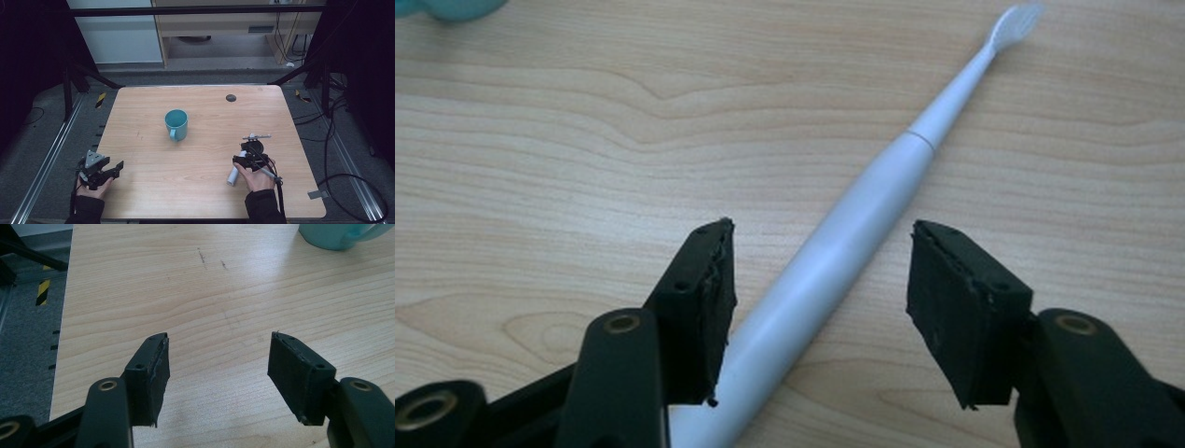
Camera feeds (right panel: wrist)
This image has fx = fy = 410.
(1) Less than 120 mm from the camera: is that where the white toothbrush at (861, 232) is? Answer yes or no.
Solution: No
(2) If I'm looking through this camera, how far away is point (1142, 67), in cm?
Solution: 18 cm
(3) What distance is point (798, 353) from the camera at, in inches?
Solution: 6 in
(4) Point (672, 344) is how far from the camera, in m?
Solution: 0.07 m
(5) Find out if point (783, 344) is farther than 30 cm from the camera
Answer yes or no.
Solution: No
